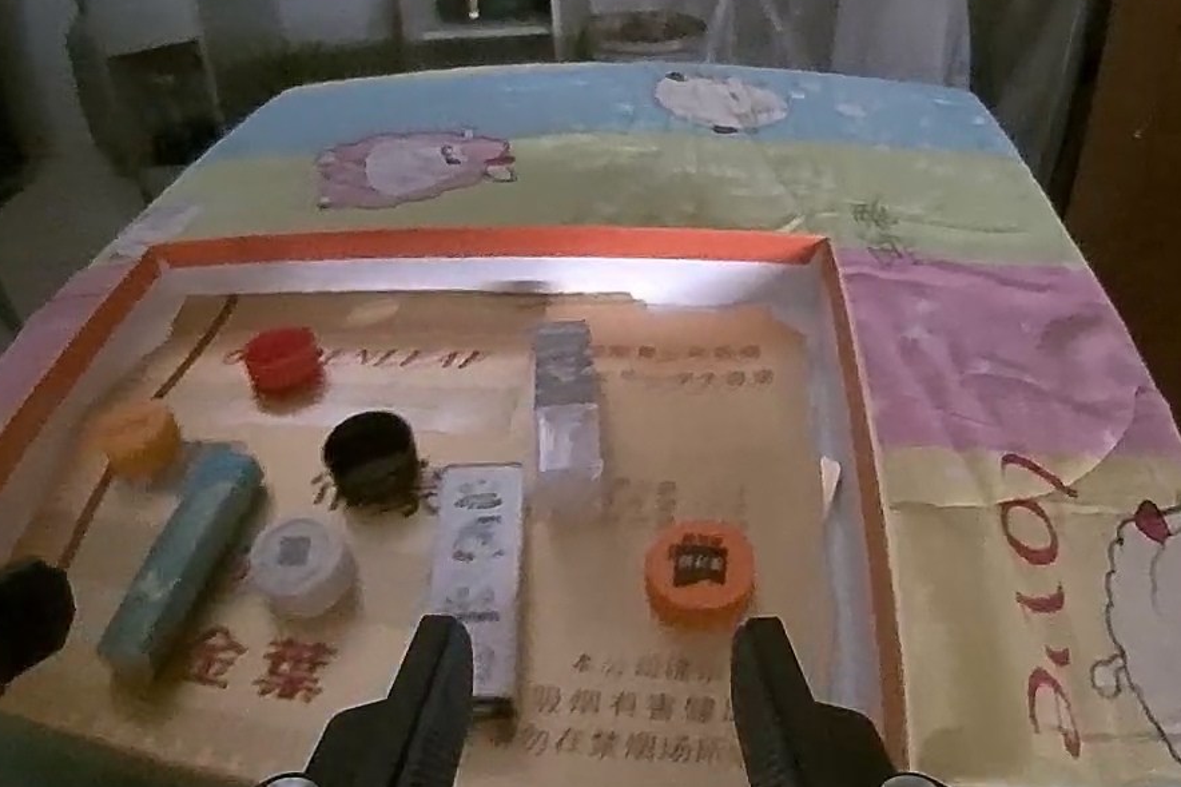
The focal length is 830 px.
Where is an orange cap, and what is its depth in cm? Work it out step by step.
Pixel: (700, 568)
Endpoints: (644, 573), (754, 573)
Apparent size = 754 − 644 = 110 px
Actual size ≈ 2.9 cm
Depth = focal length × actual size / apparent size = 830 × 2.9 / 110 = 21.9 cm
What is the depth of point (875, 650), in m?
0.190
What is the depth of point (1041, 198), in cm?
40.4
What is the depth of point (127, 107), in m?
1.732
